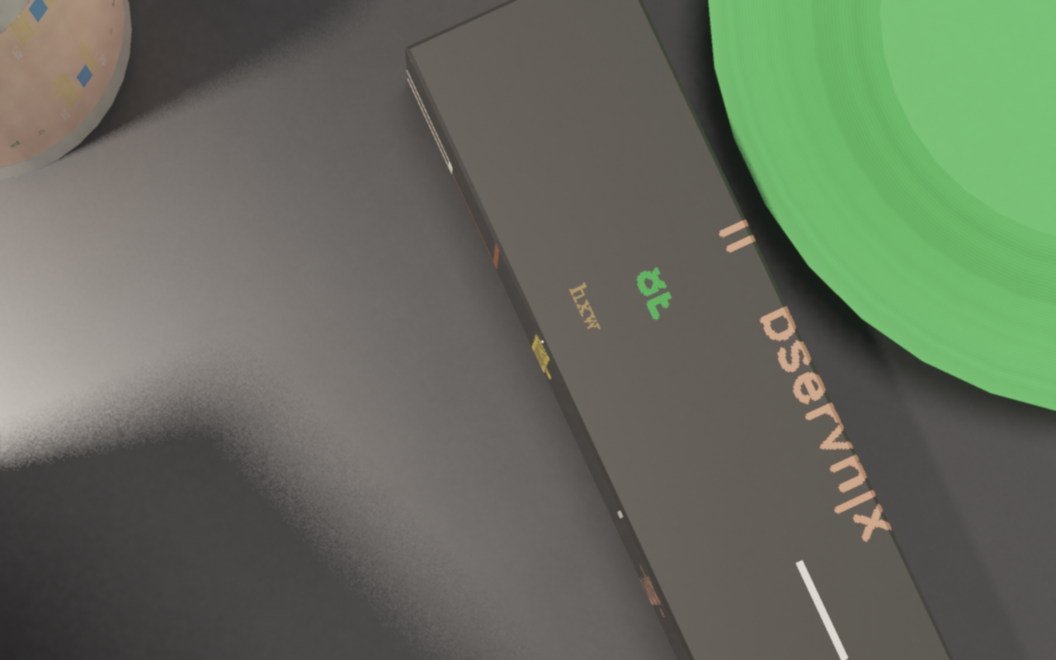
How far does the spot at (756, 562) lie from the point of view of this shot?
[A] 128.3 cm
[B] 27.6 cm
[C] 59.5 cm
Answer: C
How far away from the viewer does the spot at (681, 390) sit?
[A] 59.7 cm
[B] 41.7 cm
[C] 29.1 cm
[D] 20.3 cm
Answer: A
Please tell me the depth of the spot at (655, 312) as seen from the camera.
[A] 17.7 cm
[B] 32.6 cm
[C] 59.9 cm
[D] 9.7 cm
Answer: C
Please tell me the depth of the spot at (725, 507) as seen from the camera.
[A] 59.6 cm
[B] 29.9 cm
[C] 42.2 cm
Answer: A
